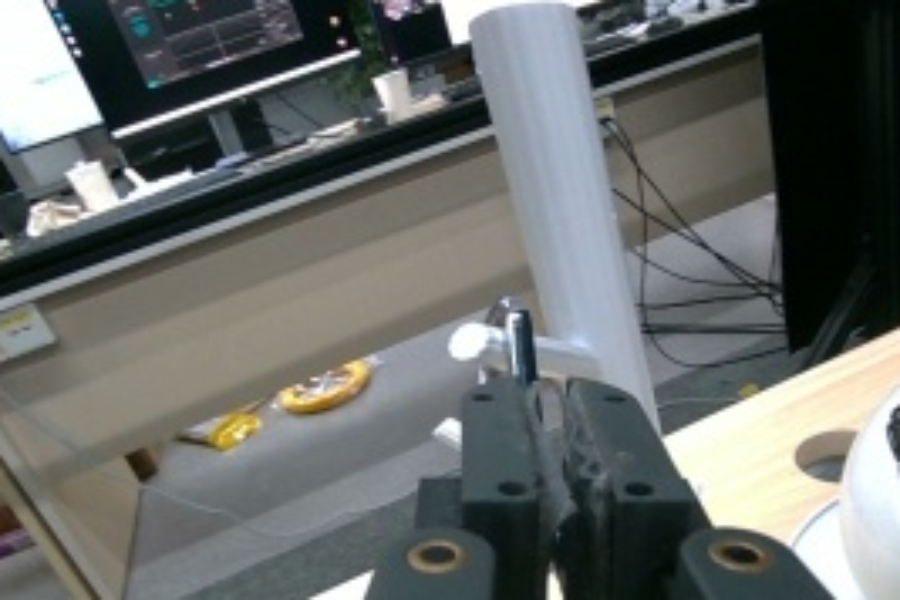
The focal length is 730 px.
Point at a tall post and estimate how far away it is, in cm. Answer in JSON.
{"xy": [554, 187], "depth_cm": 14.9}
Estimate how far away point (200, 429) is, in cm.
198.1
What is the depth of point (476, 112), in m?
1.06
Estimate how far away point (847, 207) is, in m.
1.26
